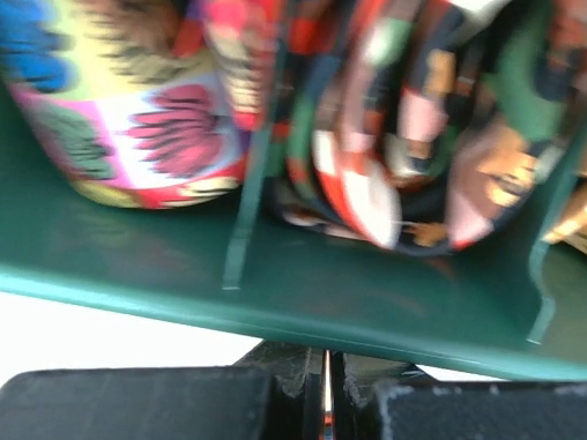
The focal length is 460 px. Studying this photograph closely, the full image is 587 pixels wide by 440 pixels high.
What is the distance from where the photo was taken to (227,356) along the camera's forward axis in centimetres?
18.0

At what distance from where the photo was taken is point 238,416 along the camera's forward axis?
0.033 m

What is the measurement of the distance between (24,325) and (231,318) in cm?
12.7

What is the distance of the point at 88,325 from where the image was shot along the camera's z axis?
182 millimetres

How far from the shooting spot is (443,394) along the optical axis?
3.2 cm

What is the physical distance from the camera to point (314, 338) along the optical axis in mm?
94

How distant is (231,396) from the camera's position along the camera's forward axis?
33 millimetres

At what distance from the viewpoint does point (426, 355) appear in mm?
93

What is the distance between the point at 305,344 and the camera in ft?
0.302

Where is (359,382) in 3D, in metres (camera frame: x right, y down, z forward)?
(0.011, 0.026, 0.072)

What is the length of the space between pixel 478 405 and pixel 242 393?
17mm

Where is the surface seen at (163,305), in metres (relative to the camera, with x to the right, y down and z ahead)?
(-0.028, 0.019, 0.100)
